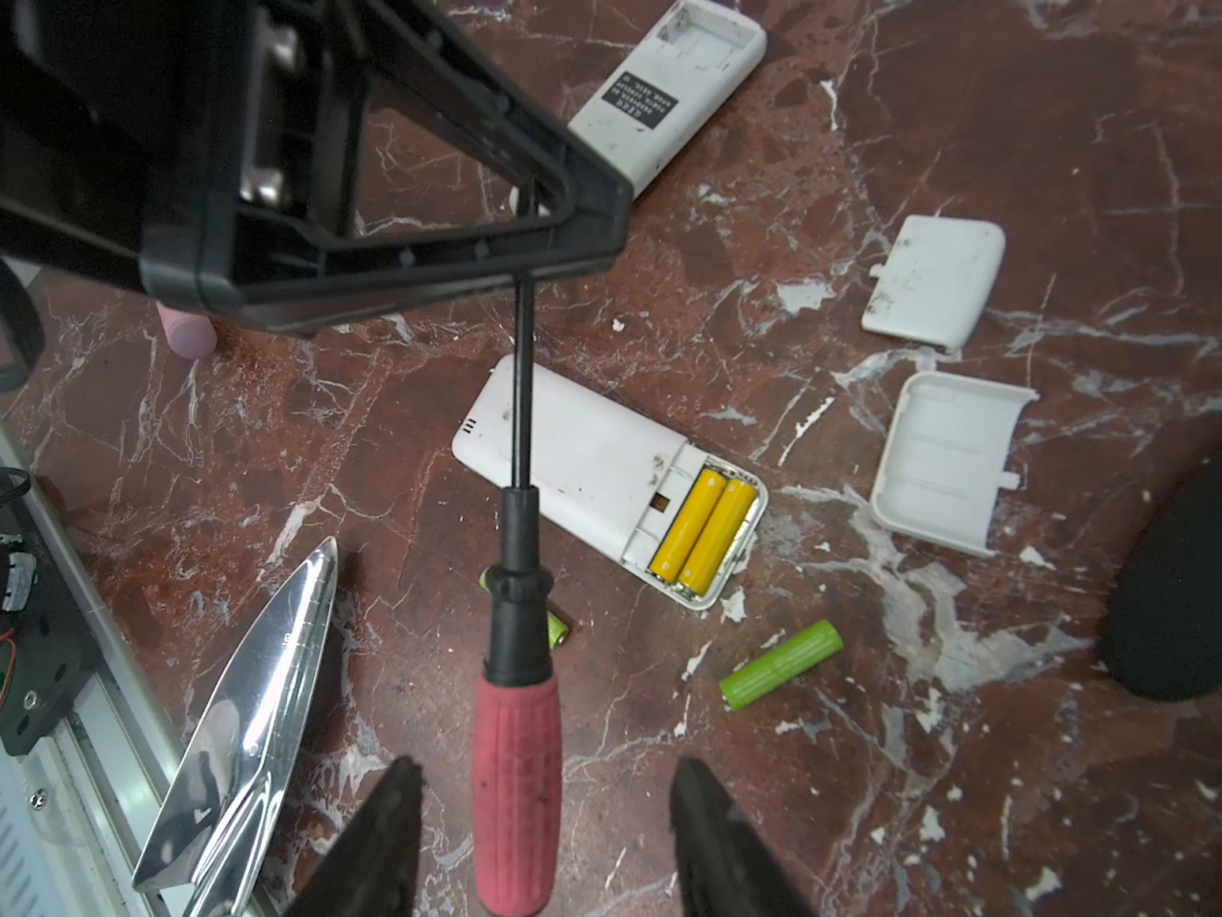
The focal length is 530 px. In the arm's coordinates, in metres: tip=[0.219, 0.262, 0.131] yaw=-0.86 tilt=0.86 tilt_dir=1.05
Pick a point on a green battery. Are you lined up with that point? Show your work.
Green battery: pixel (820, 642)
Spot straight below the gripper: (650, 723)
Offset right in the image ≈ 0.061 m
Offset up in the image ≈ 0.025 m
Image right, in the arm's axes = (cos(yaw), sin(yaw)) = (cos(-0.86), sin(-0.86)) = (0.652, -0.758)
Image up, in the arm's axes = (-sin(yaw), cos(yaw)) = (0.758, 0.652)
Move = offset right * image right + offset up * image up = 0.061 * (0.652, -0.758) + 0.025 * (0.758, 0.652) = (0.059, -0.030) m
Goal = tip + move = (0.219, 0.262) + (0.059, -0.030) = (0.278, 0.232) m
Distance to move = sqrt(0.059^2 + (-0.030)^2) = 0.066 m
Lined up (within 0.02 m)? 0.066 >= 0.02, so no
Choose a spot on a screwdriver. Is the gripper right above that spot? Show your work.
Screwdriver: pixel (520, 688)
Spot straight below the gripper: (650, 723)
Offset right in the image ≈ -0.010 m
Offset up in the image ≈ 0.014 m
Image right, in the arm's axes = (cos(yaw), sin(yaw)) = (cos(-0.86), sin(-0.86)) = (0.652, -0.758)
Image up, in the arm's axes = (-sin(yaw), cos(yaw)) = (0.758, 0.652)
Move = offset right * image right + offset up * image up = -0.010 * (0.652, -0.758) + 0.014 * (0.758, 0.652) = (0.004, 0.017) m
Goal = tip + move = (0.219, 0.262) + (0.004, 0.017) = (0.223, 0.279) m
Distance to move = sqrt(0.004^2 + 0.017^2) = 0.017 m
Lined up (within 0.02 m)? 0.017 < 0.02, so yes
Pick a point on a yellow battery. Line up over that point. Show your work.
Yellow battery: pixel (709, 484)
Spot straight below the gripper: (650, 723)
Offset right in the image ≈ 0.031 m
Offset up in the image ≈ 0.080 m
Image right, in the arm's axes = (cos(yaw), sin(yaw)) = (cos(-0.86), sin(-0.86)) = (0.652, -0.758)
Image up, in the arm's axes = (-sin(yaw), cos(yaw)) = (0.758, 0.652)
Move = offset right * image right + offset up * image up = 0.031 * (0.652, -0.758) + 0.080 * (0.758, 0.652) = (0.081, 0.029) m
Goal = tip + move = (0.219, 0.262) + (0.081, 0.029) = (0.300, 0.291) m
Distance to move = sqrt(0.081^2 + 0.029^2) = 0.086 m
Lined up already (within 0.02 m)? 0.086 >= 0.02, so no
